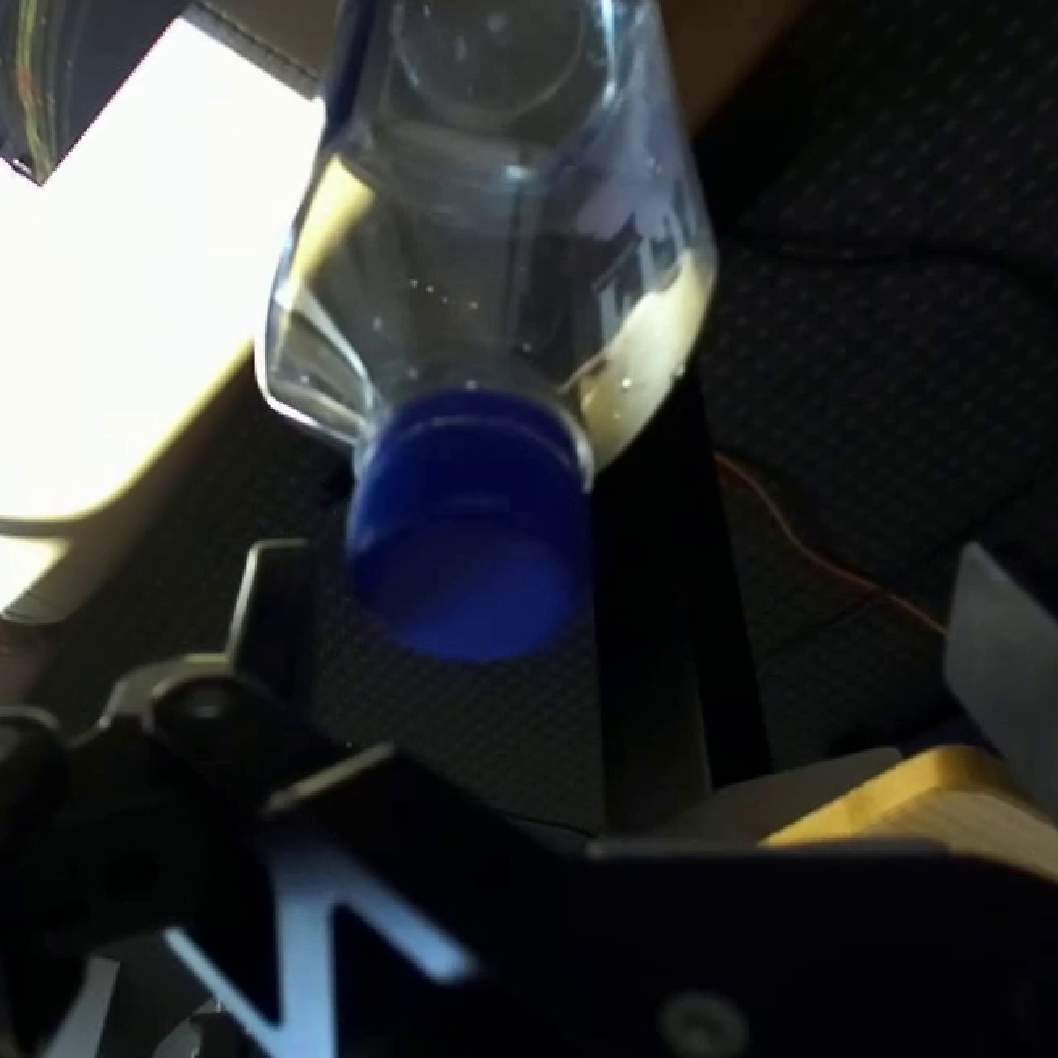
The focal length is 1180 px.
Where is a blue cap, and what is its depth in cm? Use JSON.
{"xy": [467, 511], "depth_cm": 14.0}
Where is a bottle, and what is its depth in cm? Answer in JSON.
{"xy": [496, 277], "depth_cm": 17.9}
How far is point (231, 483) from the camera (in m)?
1.31
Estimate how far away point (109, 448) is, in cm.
68.8
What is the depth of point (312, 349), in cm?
18.6
